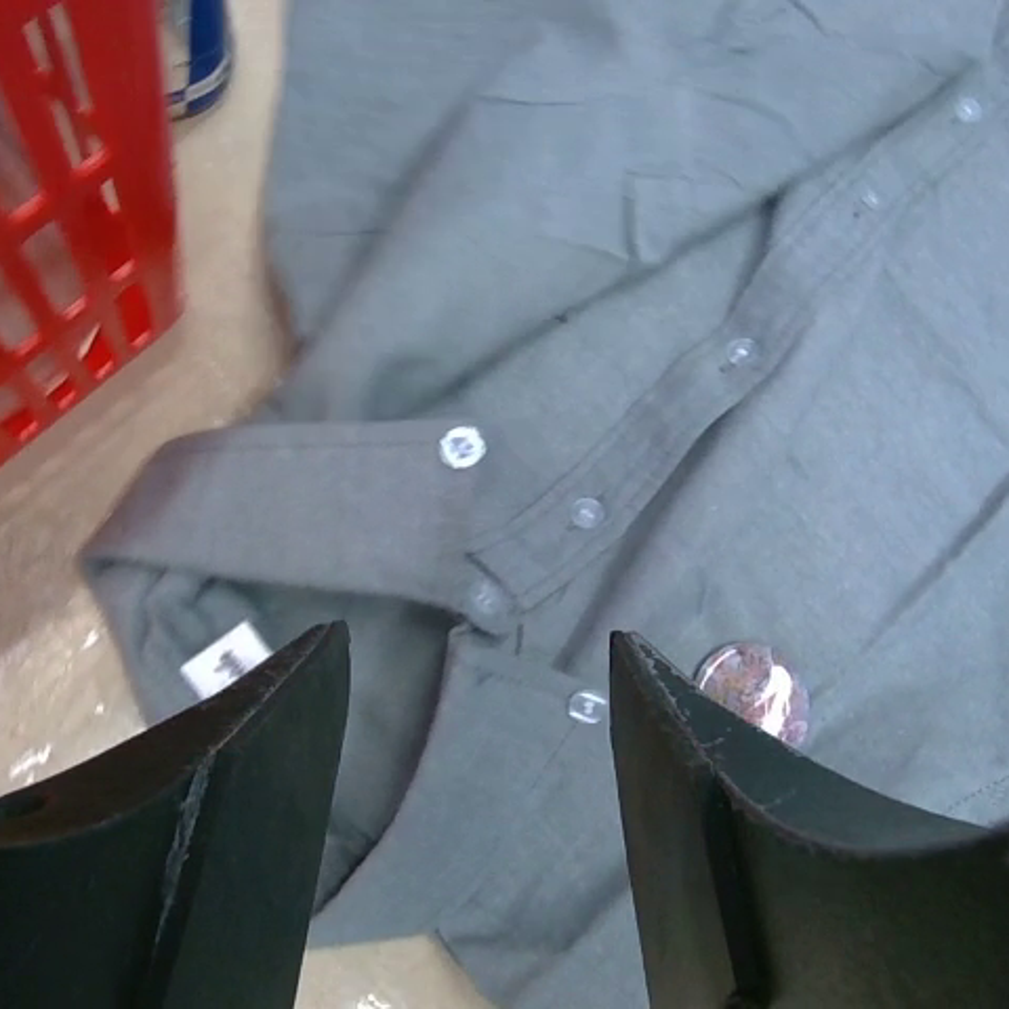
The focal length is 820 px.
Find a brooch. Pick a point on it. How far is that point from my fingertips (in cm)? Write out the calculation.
Where the fingertips would meet: pixel (476, 646), depth ≈ 14.8 cm
Brooch: pixel (755, 690), depth ≈ 29.4 cm
Ahead = object depth − fingertip depth = 29.4 − 14.8 = 14.6 cm
Right of the fingertips ≈ 9.2 cm
Down from the fingertips ≈ 4.0 cm
Distance = √(ahead² + right² + down²) = √(14.6² + 9.2² + 4.0²) = 17.7 cm
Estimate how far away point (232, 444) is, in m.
0.236
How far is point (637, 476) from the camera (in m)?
0.298
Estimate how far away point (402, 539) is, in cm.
22.9
